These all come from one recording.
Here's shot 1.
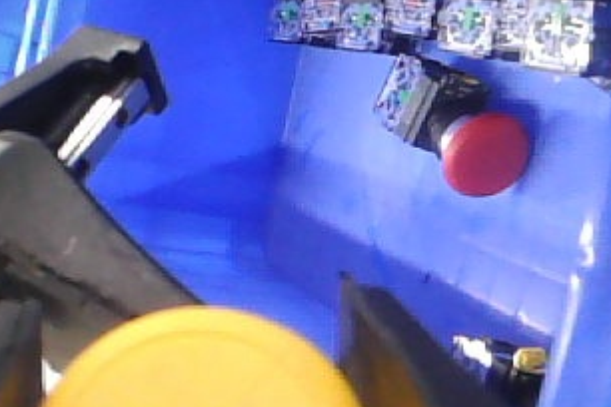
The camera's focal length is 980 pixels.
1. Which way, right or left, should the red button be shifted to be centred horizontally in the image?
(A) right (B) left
B
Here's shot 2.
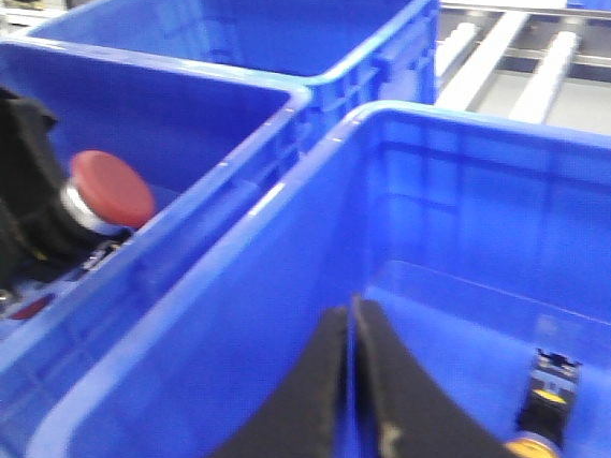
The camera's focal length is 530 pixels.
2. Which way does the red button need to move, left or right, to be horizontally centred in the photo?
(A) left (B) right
B
